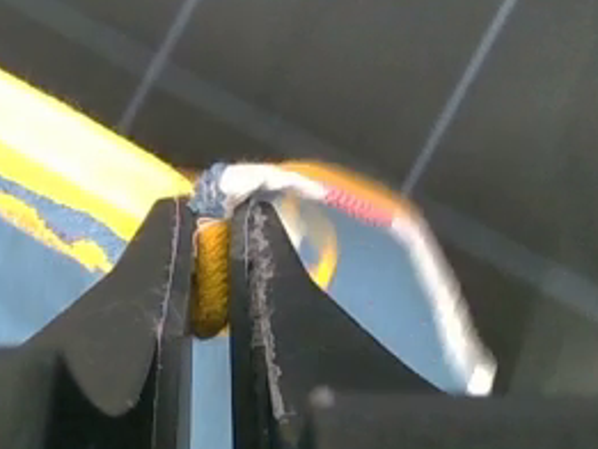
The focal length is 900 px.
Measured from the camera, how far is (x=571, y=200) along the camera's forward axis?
0.293m

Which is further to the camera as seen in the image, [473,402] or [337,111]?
[337,111]

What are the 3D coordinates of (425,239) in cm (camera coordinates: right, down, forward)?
(4.1, 0.4, 30.5)

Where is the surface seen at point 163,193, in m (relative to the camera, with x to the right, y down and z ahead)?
(-0.024, -0.006, 0.156)

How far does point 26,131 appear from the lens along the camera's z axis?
0.168 metres

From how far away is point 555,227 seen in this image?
294 millimetres

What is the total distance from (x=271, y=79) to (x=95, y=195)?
17.6cm

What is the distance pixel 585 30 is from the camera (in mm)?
297

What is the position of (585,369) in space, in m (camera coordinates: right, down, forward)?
(0.087, 0.043, 0.288)

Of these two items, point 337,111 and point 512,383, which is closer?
point 512,383

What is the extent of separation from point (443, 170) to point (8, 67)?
18.4cm

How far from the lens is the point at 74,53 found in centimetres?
35.3

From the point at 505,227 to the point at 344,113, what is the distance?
2.65 inches

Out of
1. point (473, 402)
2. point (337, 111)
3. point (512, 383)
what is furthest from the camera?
point (337, 111)

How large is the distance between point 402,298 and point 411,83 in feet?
0.243

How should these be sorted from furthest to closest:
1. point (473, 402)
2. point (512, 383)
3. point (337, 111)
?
point (337, 111), point (512, 383), point (473, 402)

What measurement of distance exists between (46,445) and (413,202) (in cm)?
27.0

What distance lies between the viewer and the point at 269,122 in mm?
326

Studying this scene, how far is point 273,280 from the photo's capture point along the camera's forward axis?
10.8 cm

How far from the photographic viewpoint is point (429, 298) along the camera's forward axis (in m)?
0.298

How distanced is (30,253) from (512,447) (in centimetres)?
33.4

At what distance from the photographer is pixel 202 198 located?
13.8cm

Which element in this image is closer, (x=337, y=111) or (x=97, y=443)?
(x=97, y=443)
